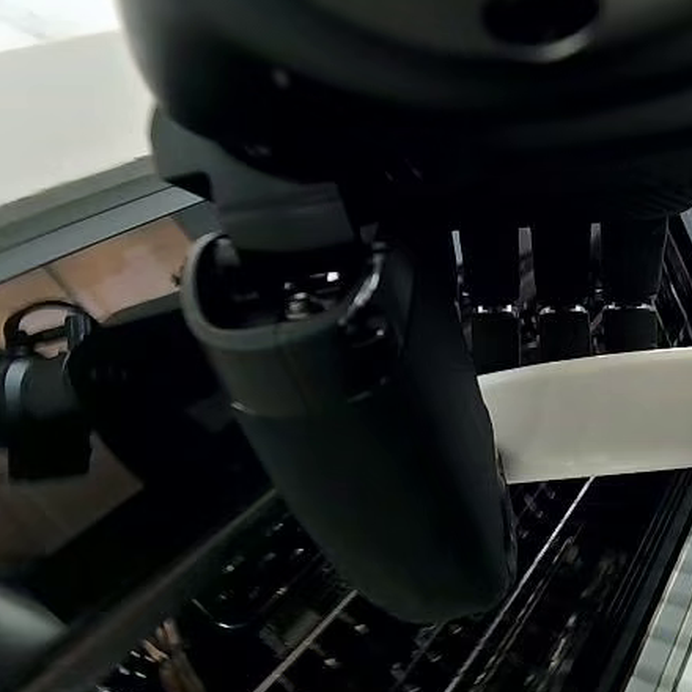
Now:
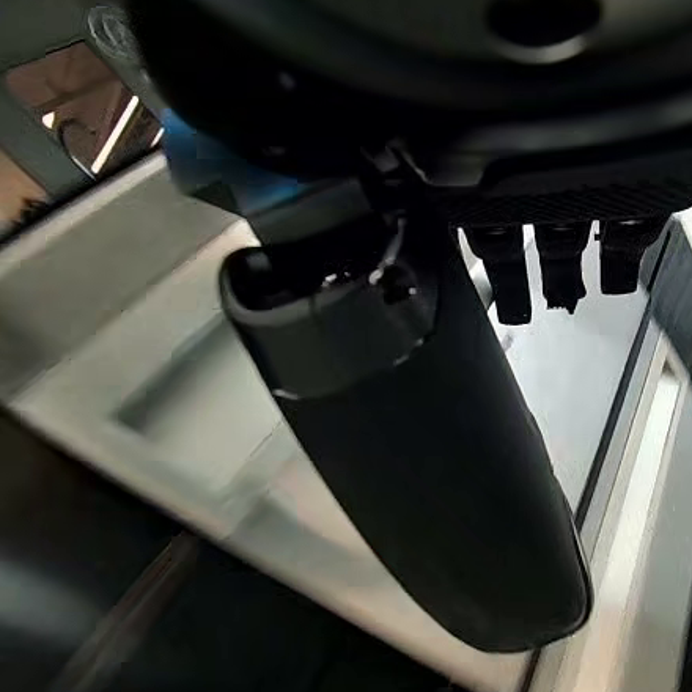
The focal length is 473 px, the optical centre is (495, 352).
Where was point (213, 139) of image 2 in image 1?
on the gripper
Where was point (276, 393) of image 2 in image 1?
on the gripper
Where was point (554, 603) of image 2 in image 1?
on the gripper
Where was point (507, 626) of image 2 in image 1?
on the gripper
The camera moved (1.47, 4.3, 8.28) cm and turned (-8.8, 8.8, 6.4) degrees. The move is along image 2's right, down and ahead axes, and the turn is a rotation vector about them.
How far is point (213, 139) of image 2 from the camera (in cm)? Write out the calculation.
Same point in image 1: it moves with the camera, so can't triangulate
Depth ~ 5.2 cm
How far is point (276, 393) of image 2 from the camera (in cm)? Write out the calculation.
Same point in image 1: it moves with the camera, so can't triangulate
Depth ~ 6.2 cm
